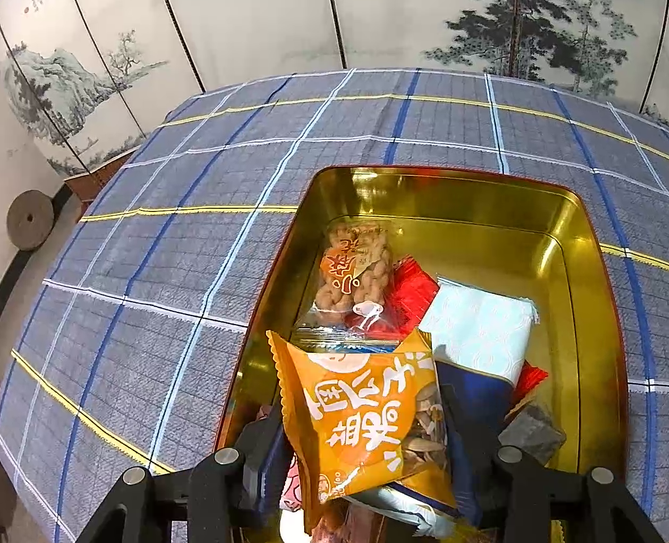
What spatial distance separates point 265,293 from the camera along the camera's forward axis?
0.532 feet

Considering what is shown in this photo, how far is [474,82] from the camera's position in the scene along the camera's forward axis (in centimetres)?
38.0

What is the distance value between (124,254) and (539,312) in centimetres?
37.5

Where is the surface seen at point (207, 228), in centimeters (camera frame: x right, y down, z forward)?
(-11.6, -4.1, 28.3)

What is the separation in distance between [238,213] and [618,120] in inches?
20.16

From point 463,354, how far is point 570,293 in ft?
0.361

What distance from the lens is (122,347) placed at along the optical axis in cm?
22.6

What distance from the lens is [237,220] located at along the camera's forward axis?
0.915 feet

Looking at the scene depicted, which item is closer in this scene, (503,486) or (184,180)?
(503,486)

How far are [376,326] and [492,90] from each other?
15.32 inches

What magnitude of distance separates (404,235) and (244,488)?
194mm

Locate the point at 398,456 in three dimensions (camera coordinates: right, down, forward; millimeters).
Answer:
(17, 50, 78)

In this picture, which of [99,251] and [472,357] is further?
[99,251]

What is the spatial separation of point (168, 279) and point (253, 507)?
0.783 ft

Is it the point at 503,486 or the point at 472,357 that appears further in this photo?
the point at 472,357

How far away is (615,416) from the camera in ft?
0.311

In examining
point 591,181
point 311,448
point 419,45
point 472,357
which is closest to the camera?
point 311,448

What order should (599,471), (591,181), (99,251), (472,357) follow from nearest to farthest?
(599,471), (472,357), (591,181), (99,251)

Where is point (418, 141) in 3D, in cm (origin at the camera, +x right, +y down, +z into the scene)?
(8.0, -13.1, 30.0)

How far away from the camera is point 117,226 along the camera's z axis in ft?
1.102

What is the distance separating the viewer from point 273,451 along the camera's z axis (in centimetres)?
7.4

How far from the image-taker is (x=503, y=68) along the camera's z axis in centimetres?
70.2

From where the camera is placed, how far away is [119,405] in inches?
7.69
